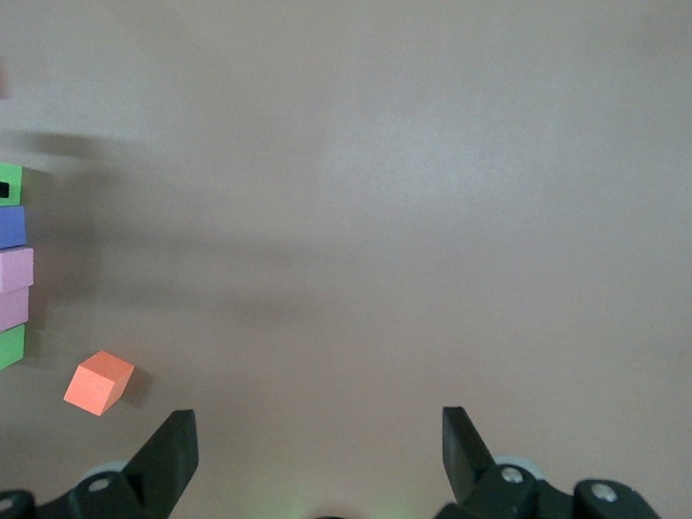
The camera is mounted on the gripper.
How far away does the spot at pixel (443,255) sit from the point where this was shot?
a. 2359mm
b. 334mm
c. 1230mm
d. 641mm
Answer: d.
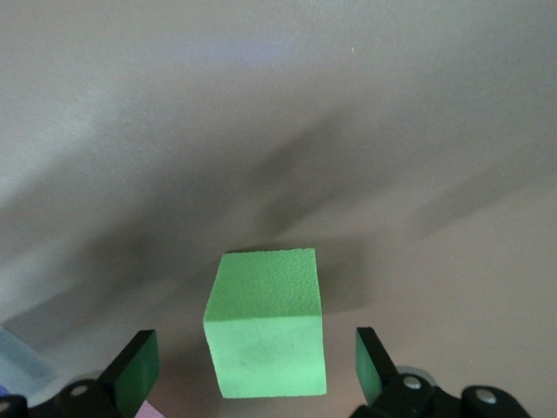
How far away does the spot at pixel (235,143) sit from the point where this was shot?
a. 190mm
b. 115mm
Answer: a.
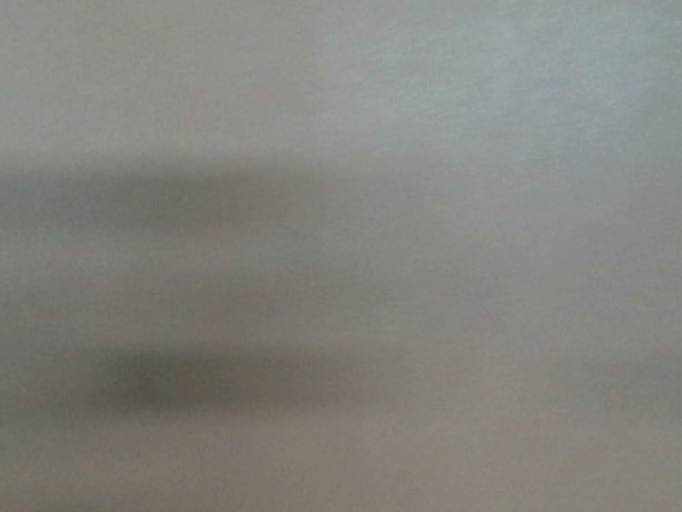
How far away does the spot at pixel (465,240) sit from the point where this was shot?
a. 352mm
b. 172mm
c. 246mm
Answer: a.
